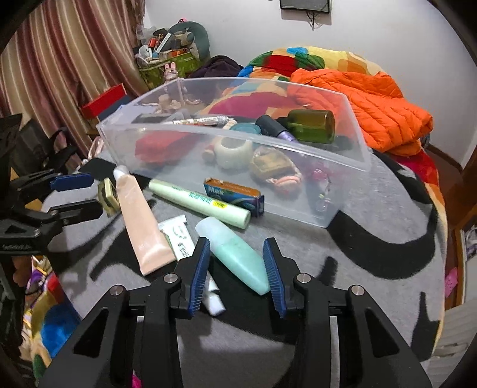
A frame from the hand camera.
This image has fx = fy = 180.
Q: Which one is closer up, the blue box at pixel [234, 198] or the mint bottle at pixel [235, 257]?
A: mint bottle
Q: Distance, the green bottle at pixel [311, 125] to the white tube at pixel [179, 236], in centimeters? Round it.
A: 18
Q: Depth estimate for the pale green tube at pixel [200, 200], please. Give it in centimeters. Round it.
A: 15
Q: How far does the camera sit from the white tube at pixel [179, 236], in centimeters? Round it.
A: 13
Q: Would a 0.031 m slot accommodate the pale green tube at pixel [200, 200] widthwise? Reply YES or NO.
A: YES
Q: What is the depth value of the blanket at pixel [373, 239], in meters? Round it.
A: 0.13
